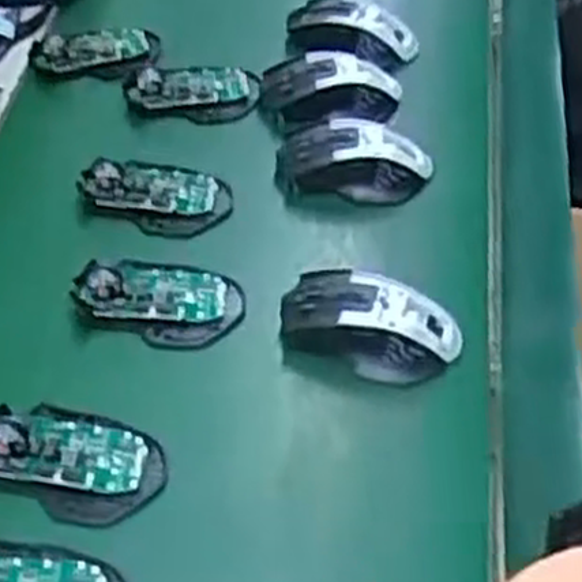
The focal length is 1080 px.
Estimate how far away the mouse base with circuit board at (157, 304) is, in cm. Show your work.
Opposite edges: (70, 295), (245, 314)
True size ≈ 12.1 cm
Size in the image = √((245 − 70)² + (314 − 295)²) = 176 px
Distance from the camera = focal length × true size ÷ size in the image = 1080 × 12.1 ÷ 176 = 74.2 cm
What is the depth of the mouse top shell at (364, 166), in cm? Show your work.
Opposite edges: (277, 153), (434, 170)
True size ≈ 12.1 cm
Size in the image = √((434 − 277)² + (170 − 153)²) = 158 px
Distance from the camera = focal length × true size ÷ size in the image = 1080 × 12.1 ÷ 158 = 82.7 cm
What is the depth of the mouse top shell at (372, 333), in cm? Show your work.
Opposite edges: (287, 291), (457, 360)
True size ≈ 12.0 cm
Size in the image = √((457 − 287)² + (360 − 291)²) = 183 px
Distance from the camera = focal length × true size ÷ size in the image = 1080 × 12.0 ÷ 183 = 70.8 cm
